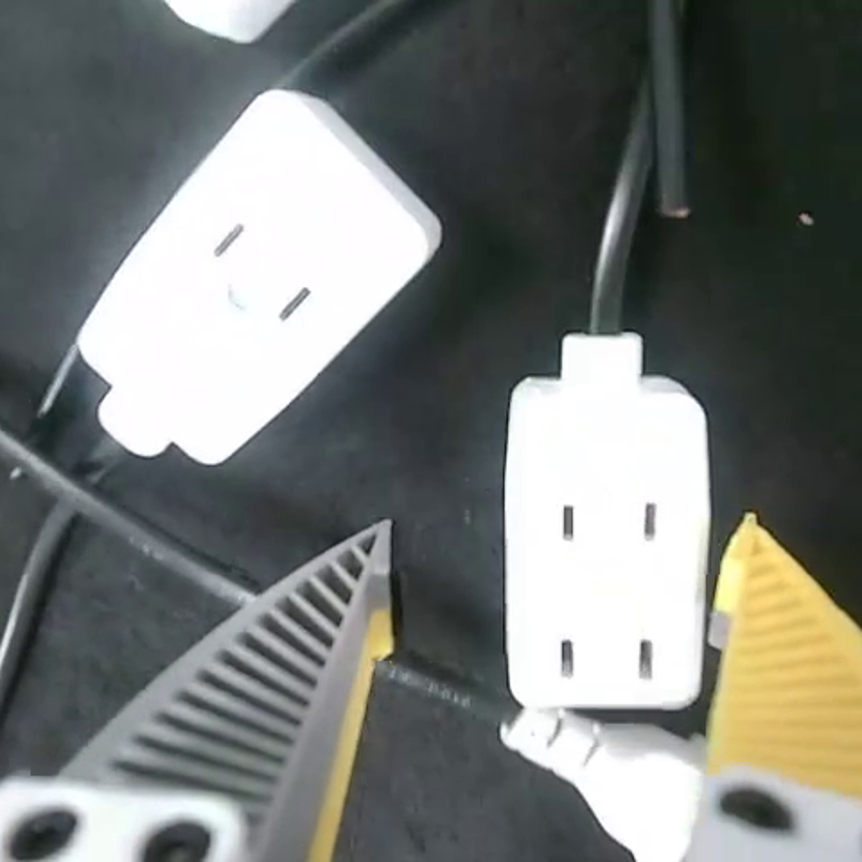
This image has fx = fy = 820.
Can you estimate how wide the four-slot socket actually is? Measure in centimetres.
About 3 cm.
distance from camera to the four-slot socket? Measure in centimetres.
About 11 cm.
Whats the length of the four-slot socket
Measure in centimetres.
About 5 cm.
